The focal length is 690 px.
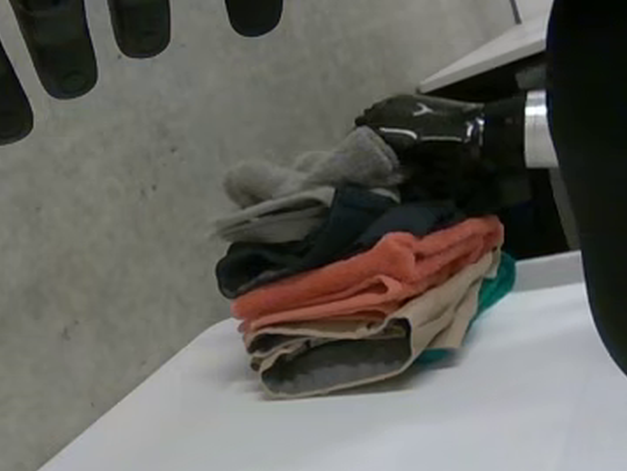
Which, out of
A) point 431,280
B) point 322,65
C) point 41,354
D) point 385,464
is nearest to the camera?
point 385,464

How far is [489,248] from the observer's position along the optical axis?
622mm

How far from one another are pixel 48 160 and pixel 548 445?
2.072 feet

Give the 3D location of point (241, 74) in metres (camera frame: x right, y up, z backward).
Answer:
(-0.120, 0.262, -1.153)

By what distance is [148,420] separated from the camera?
715 mm

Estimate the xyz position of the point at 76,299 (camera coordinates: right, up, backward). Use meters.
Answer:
(-0.279, -0.075, -0.794)

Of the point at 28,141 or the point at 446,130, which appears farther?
the point at 28,141

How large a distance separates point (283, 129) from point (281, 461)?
2.585 feet

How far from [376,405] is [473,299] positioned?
0.125 meters

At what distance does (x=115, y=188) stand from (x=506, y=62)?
107.6 centimetres

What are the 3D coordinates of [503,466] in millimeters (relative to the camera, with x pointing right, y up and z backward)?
(118, -144, -423)

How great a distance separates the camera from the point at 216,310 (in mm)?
991

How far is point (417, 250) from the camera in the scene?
1.823 feet

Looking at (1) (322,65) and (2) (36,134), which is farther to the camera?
(1) (322,65)

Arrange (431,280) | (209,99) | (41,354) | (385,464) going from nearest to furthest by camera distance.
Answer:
(385,464) → (431,280) → (41,354) → (209,99)

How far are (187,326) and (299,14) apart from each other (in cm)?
69.0

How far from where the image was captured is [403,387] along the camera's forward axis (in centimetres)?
57.0

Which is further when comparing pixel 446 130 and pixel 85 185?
pixel 85 185

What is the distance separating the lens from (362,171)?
57.8 centimetres

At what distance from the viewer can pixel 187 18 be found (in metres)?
1.070

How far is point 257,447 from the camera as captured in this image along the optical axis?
0.563 m

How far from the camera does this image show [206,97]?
3.503 feet

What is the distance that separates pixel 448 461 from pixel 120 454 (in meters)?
0.354
